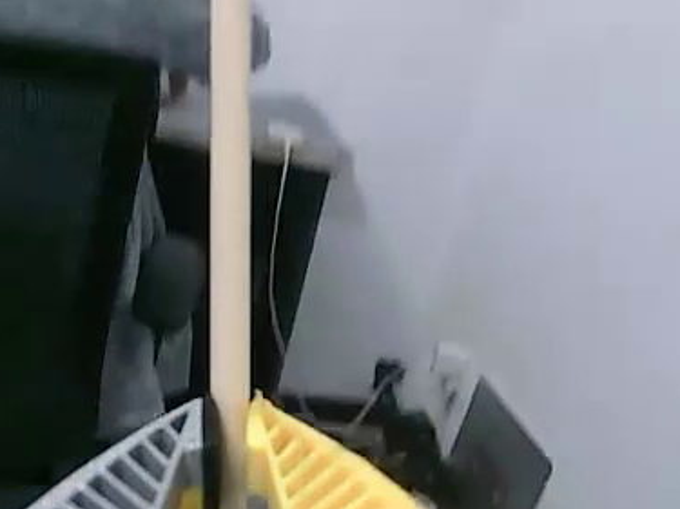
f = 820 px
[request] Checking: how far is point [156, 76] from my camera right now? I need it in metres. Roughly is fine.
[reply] 0.67m
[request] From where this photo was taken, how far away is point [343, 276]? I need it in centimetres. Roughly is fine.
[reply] 167cm
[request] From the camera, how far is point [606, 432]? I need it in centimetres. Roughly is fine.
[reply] 112cm
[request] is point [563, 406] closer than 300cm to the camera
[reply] yes
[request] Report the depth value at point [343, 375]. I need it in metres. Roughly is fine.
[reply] 1.72m
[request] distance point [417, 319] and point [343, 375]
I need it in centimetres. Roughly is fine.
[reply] 20cm
